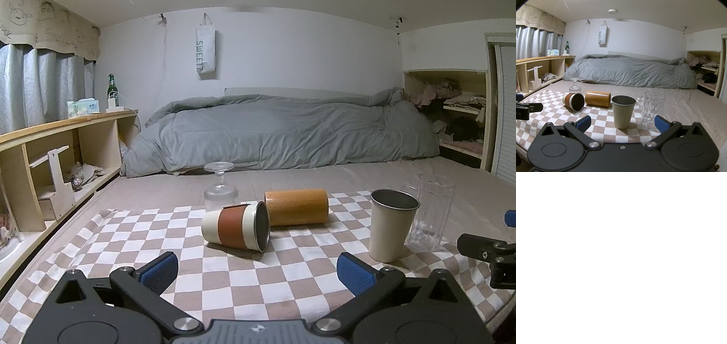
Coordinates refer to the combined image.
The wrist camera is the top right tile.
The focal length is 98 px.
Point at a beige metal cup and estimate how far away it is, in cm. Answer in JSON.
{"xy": [623, 111], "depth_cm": 29.9}
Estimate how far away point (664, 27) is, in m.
1.299
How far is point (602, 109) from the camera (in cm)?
45.1
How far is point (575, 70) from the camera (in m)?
1.091
